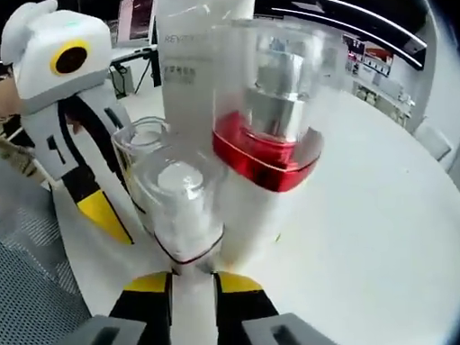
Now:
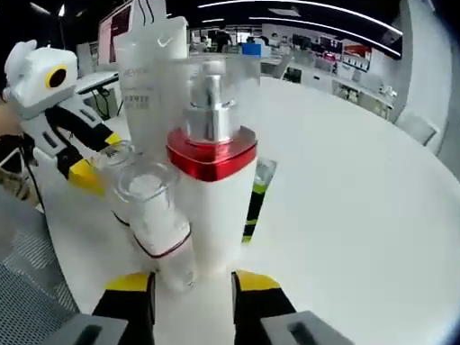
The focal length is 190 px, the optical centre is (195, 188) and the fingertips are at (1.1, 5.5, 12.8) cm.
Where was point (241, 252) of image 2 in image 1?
[264, 256]
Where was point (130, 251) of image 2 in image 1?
[146, 245]
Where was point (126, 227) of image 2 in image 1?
[143, 215]
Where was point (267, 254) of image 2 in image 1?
[286, 261]
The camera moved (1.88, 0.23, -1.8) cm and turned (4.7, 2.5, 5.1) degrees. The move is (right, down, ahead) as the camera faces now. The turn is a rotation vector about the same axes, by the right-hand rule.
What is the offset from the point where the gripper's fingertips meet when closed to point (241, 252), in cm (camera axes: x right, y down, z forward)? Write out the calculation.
In image 1: (264, 256)
Lens distortion: too large to triangulate
Depth by eye ≈ 17.4 cm
Right of the camera ≈ 4.5 cm
Down from the camera ≈ 6.2 cm
Offset = (right, down, depth) − fingertips = (4.5, 6.2, 17.4) − (1.1, 5.5, 12.8) = (3.4, 0.7, 4.6) cm
Is that point where the fingertips would close? no
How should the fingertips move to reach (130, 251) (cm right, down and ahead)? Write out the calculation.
In image 1: (146, 245)
Lens distortion: too large to triangulate
Depth by eye ≈ 18.1 cm
Right of the camera ≈ -6.7 cm
Down from the camera ≈ 6.5 cm
Offset = (right, down, depth) − fingertips = (-6.7, 6.5, 18.1) − (1.1, 5.5, 12.8) = (-7.8, 1.0, 5.3) cm
Is that point where the fingertips would close? no
